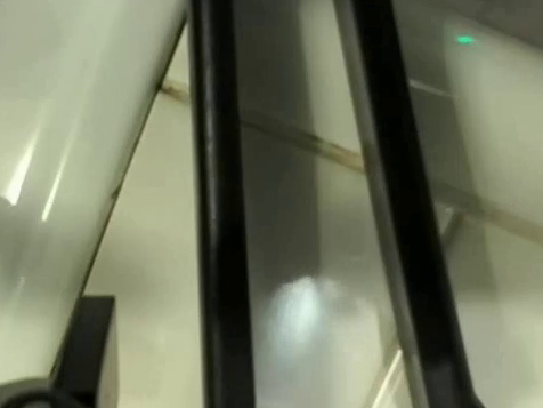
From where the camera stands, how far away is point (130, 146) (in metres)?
0.207

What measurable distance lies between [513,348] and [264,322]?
0.065 m

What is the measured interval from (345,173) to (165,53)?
53 mm

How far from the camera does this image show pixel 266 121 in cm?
20.8

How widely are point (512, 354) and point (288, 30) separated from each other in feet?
0.334

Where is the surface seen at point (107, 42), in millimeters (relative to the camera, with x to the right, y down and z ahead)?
(-40, -39, 202)

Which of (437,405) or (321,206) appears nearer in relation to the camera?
(437,405)

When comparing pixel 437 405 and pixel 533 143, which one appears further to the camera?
pixel 533 143

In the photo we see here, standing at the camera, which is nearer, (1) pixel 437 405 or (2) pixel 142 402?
(1) pixel 437 405

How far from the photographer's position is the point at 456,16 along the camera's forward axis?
0.691ft

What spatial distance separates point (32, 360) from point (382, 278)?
0.094 metres

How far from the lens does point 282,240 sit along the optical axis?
0.214m

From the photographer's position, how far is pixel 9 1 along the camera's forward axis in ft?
0.654

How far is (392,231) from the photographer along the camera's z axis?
0.615 ft

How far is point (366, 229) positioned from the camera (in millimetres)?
215

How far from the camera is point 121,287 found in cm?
21.3

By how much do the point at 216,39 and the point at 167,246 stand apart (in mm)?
58

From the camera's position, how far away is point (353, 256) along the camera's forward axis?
0.708ft

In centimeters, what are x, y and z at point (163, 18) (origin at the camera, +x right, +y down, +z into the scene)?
(-2.6, -4.5, 20.1)

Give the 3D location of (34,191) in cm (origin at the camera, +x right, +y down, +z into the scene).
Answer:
(-6.0, -0.3, 20.8)

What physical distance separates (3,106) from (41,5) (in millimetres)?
27
